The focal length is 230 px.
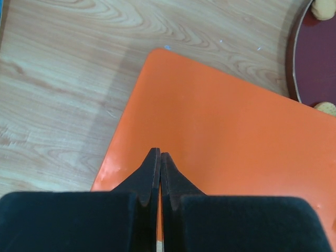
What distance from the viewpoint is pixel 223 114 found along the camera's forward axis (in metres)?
0.24

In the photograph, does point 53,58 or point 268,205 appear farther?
point 53,58

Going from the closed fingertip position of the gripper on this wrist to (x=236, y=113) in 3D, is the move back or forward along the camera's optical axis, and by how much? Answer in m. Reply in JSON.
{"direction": "forward", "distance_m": 0.093}

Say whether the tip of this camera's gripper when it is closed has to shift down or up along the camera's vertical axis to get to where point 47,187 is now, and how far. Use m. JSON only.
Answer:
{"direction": "down", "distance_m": 0.064}

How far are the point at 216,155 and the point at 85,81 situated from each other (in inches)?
7.73

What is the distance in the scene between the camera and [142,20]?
1.032ft

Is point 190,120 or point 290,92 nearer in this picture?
point 190,120

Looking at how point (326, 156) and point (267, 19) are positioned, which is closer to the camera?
point (326, 156)

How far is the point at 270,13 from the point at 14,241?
42.0 cm

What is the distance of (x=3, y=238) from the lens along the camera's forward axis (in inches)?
1.15

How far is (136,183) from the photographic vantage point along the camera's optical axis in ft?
0.29

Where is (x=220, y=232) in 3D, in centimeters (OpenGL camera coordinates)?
(0.7, -1.5, -3.1)

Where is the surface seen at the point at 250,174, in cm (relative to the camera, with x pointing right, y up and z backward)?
(8.6, -5.1, -23.9)

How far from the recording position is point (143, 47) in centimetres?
31.7

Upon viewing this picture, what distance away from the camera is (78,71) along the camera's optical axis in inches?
11.81

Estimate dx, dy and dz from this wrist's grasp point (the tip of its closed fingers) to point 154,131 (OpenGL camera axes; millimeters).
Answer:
(-9, 15, -84)

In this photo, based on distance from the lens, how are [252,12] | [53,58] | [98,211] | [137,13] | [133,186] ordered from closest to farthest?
[98,211]
[133,186]
[53,58]
[137,13]
[252,12]

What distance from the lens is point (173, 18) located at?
32.4 centimetres

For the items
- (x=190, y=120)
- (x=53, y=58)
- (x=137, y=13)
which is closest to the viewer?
(x=190, y=120)

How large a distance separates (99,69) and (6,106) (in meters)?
0.13

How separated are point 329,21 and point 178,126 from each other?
0.34 meters

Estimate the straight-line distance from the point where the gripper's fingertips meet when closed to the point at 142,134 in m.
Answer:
0.09

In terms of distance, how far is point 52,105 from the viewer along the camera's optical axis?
0.969 ft

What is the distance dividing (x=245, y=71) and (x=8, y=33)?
33.2 centimetres

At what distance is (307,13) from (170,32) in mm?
228

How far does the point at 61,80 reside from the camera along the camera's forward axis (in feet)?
0.97

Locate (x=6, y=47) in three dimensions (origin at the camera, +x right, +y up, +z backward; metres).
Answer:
(-0.205, 0.099, -0.278)
